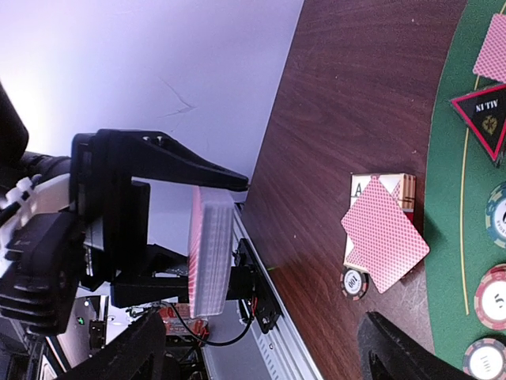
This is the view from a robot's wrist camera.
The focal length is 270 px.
The red-black triangle marker @ (482, 108) — left of the gripper or not? Answer: Nope
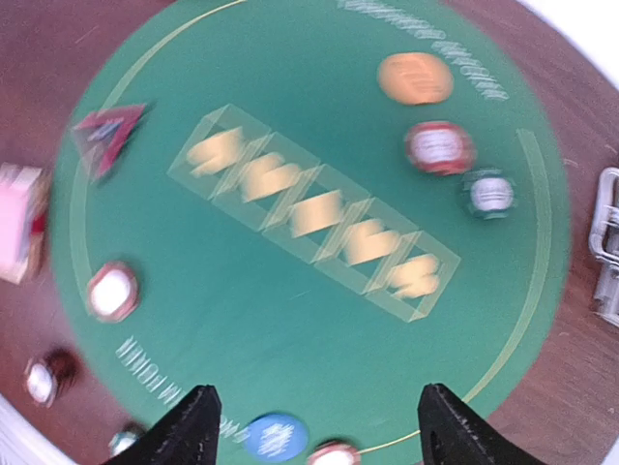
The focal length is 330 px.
The red chip @ (439, 147) — left of the gripper or not? Answer: Nope
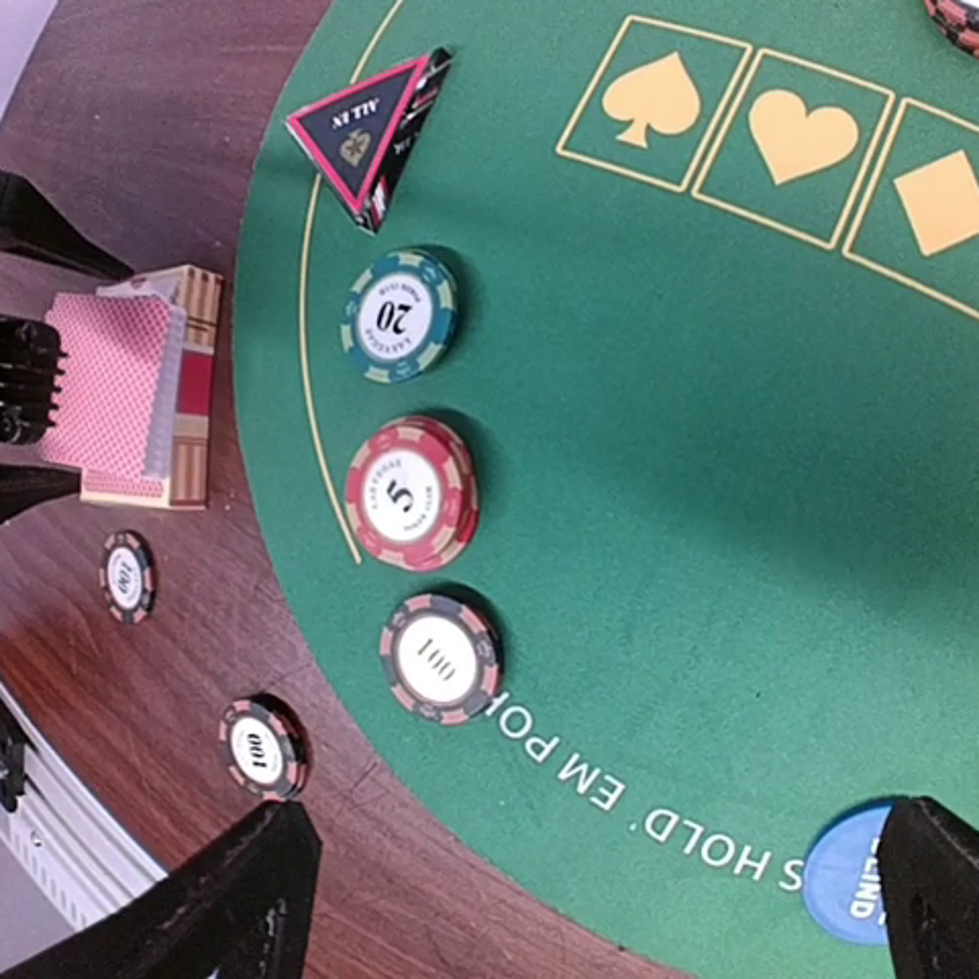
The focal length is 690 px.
The blue poker chip @ (398, 325) — left of the gripper or not? Answer: Yep
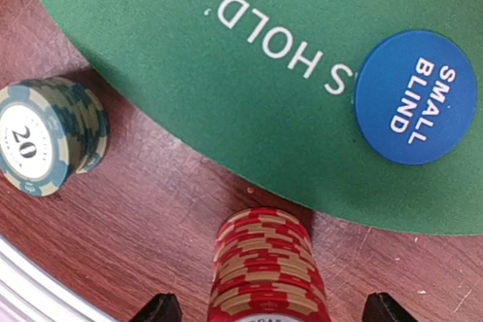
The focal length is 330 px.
The blue disc button @ (415, 91) — left of the gripper or not? Answer: Nope
